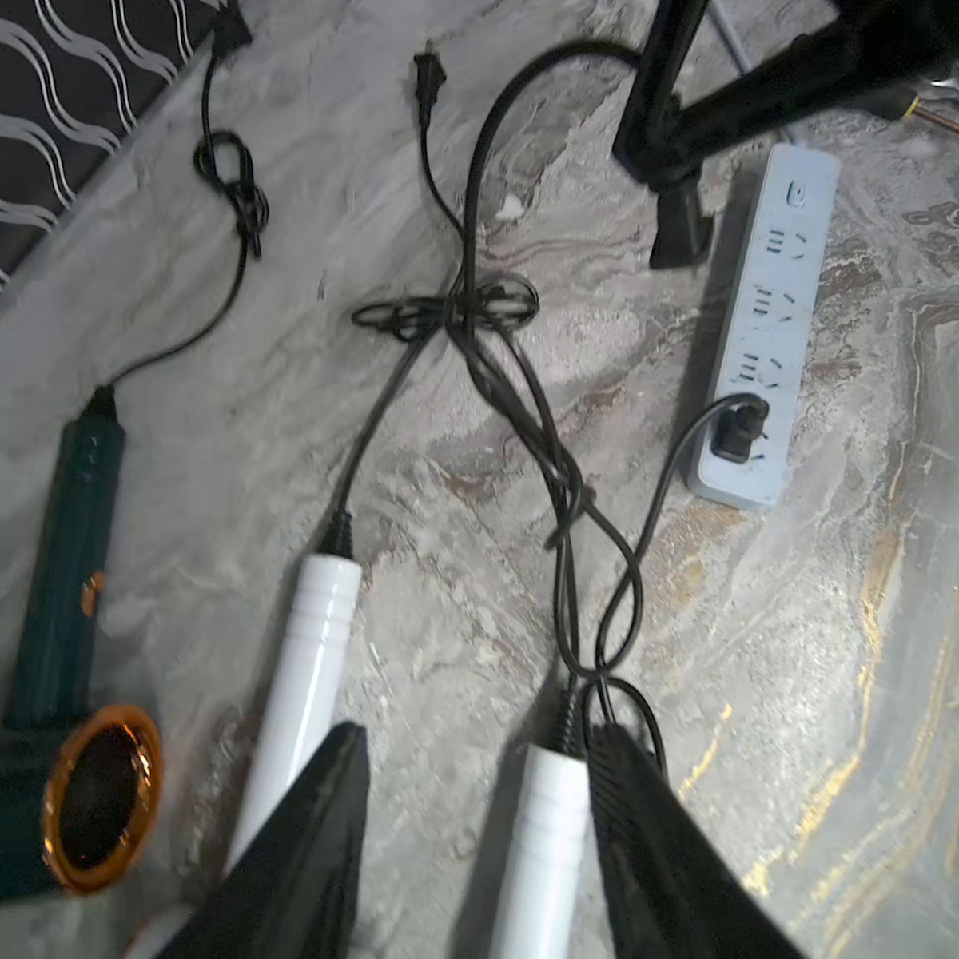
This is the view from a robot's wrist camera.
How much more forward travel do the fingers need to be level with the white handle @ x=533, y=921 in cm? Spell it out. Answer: Six centimetres
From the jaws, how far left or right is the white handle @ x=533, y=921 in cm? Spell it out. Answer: Right: two centimetres
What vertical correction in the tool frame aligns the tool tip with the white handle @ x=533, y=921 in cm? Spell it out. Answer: Down: twenty centimetres
